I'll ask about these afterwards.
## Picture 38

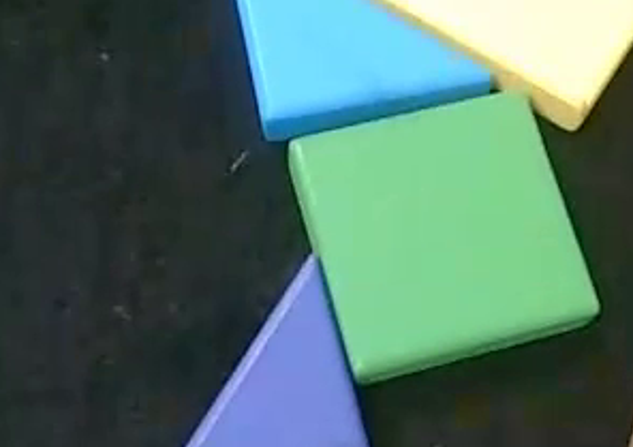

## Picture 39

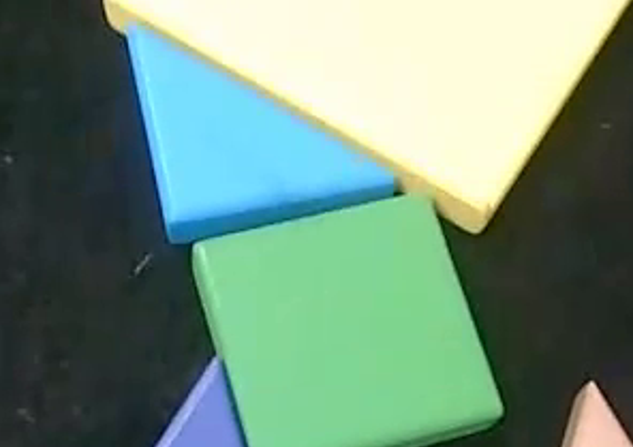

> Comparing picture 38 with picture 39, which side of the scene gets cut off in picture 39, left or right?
Left.
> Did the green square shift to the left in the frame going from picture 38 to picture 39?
Yes.
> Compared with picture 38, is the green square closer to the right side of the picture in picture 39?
No.
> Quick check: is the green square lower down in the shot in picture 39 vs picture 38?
Yes.
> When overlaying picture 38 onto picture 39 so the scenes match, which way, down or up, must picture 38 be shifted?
Down.
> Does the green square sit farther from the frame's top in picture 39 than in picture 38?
Yes.
